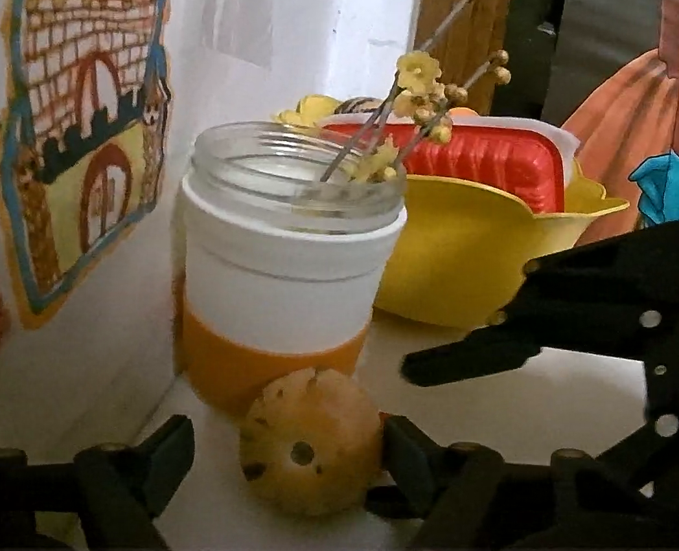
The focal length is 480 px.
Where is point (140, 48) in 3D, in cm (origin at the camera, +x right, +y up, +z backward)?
(-5.6, 6.8, -12.1)

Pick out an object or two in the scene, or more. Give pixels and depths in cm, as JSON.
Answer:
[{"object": "white bench", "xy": [479, 410], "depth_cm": 22.8}, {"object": "red ridged tray", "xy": [485, 164], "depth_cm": 24.5}, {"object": "yellow scalloped plastic bowl", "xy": [466, 261], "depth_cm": 22.5}]

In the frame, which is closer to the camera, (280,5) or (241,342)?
(241,342)

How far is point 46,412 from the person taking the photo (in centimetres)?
10.4

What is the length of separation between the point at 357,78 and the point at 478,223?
0.249 meters

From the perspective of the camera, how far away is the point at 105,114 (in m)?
0.112

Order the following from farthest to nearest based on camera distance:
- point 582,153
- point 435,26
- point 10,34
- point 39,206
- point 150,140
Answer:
point 582,153 → point 435,26 → point 150,140 → point 39,206 → point 10,34

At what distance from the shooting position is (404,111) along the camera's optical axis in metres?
0.189

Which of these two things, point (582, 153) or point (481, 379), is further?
point (582, 153)

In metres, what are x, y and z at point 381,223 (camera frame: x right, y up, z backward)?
(0.015, 0.018, -0.164)

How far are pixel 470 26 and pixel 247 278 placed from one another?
0.328 meters

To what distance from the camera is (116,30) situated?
0.106 m

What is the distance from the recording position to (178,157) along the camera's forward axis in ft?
0.535

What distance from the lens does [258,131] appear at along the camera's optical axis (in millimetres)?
194

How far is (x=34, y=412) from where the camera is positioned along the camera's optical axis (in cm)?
9.9

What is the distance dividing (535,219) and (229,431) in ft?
0.526

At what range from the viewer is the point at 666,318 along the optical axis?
0.131 metres

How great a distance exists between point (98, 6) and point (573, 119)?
24.68 inches
